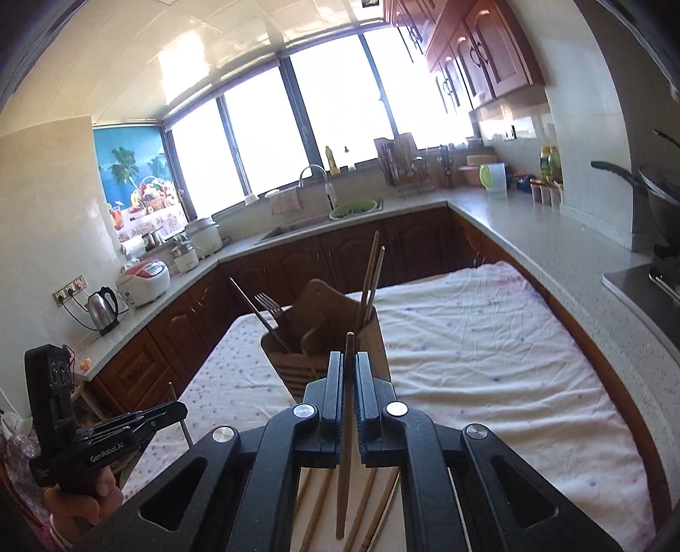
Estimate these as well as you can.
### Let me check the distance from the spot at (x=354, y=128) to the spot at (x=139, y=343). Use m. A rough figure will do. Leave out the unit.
2.0

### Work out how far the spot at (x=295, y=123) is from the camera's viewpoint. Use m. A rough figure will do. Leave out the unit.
1.8

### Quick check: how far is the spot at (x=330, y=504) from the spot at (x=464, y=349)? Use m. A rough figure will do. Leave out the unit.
0.3

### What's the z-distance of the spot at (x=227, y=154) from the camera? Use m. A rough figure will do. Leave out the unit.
1.9

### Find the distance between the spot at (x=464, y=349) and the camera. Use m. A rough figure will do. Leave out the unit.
0.4

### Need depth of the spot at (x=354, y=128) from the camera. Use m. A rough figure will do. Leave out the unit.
1.7

